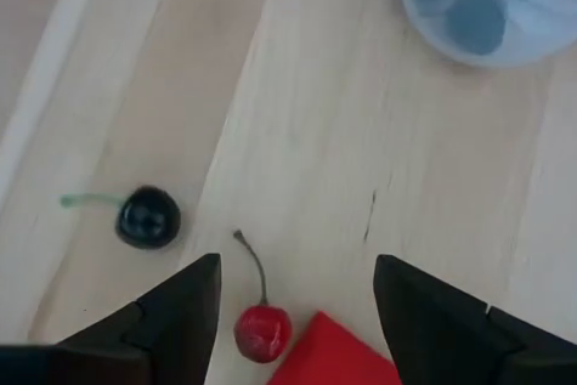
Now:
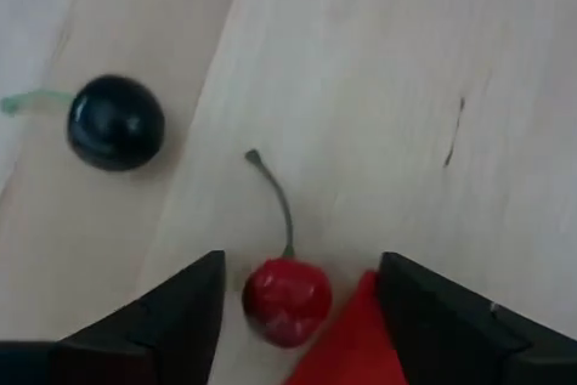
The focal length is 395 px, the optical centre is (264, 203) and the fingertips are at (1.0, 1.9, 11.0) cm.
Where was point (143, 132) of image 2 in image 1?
[166, 224]
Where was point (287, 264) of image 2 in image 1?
[262, 308]
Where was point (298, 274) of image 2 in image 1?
[270, 315]
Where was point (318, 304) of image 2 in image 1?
[284, 333]
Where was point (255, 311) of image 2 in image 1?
[242, 341]
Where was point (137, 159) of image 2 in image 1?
[161, 242]
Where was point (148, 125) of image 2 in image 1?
[169, 220]
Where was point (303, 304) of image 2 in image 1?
[273, 334]
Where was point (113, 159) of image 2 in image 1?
[145, 242]
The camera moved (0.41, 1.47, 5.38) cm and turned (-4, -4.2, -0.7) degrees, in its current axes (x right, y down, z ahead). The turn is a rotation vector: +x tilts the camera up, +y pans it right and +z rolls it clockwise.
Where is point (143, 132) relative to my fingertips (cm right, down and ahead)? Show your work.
Match in image 1: (166, 224)
Lens distortion: small
Corrected for the turn = (166, 224) rotated by (4, 4.2, 0.7) degrees = (196, 195)
Disparity in y = 195 - 132 = 63 px
Pixels from centre = 195 - 203 = -8 px
Depth = (focal length * move down - pixels from centre * move ahead) / disparity = (395 * 1.47 - (-8) * 5.38) / 63 = (580.65 - (-43.04)) / 63 = 623.69 / 63 = 9.9 cm
Right of the camera = (x - centre x) * depth / focal length = (143 - 264) * 9.9 / 395 = -3.0 cm
Down from the camera = (y - centre y) * depth / focal length = (132 - 203) * 9.9 / 395 = -1.8 cm
From the fingertips = (right, down, depth) - fingertips = (-3.0, -1.8, 9.9) - (1.0, 1.9, 11.0) = (-4.0, -3.7, -1.1) cm
Would the fingertips close on that exact spot? no
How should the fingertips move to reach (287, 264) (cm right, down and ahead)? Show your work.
Match in image 1: (262, 308)
Lens distortion: small, but the parallax is too slight for a reliable depth
Depth by eye: about 9.5 cm
Right of the camera = (x - centre x) * depth / focal length = (287 - 264) * 9.5 / 395 = 0.6 cm
Down from the camera = (y - centre y) * depth / focal length = (264 - 203) * 9.5 / 395 = 1.5 cm
From the fingertips = (right, down, depth) - fingertips = (0.6, 1.5, 9.5) - (1.0, 1.9, 11.0) = (-0.4, -0.4, -1.5) cm
Would the fingertips close on that exact spot? yes
